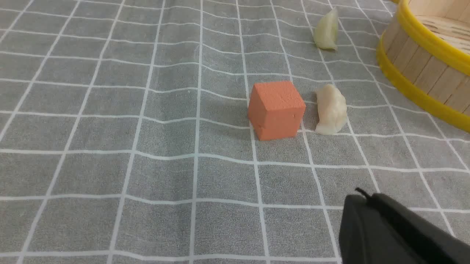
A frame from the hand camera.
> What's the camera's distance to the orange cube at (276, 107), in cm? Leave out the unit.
26.7
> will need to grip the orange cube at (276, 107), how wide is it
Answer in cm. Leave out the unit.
5.2
